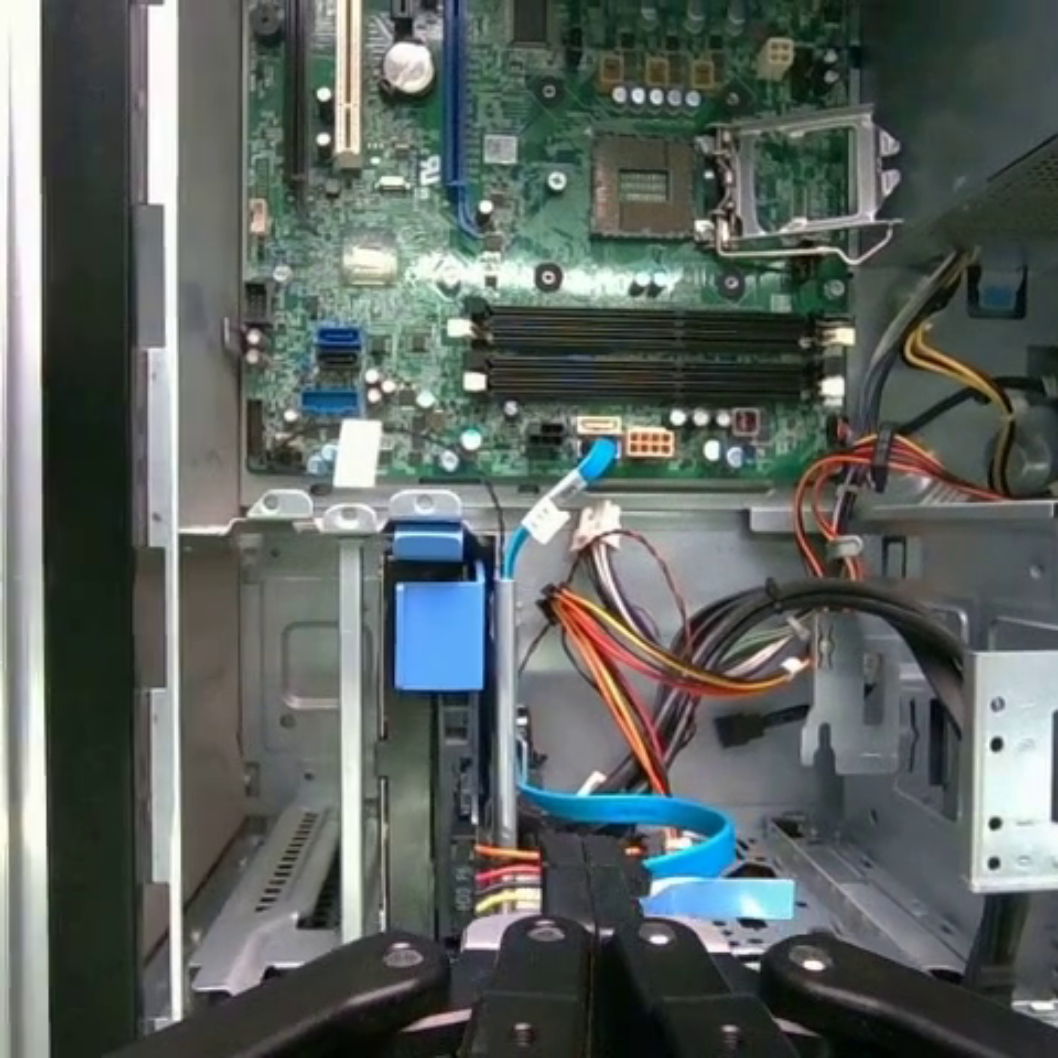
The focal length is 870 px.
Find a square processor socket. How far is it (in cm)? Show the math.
Location: (644, 199)
Endpoints: (594, 187), (693, 187)
Size in the image = 693 - 594 = 99 px
Real size ≈ 4.0 cm
Distance = focal length × real size / size in the image = 870 × 4.0 / 99 = 35.2 cm
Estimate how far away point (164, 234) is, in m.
0.194
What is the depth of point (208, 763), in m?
0.299
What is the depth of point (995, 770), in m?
0.215
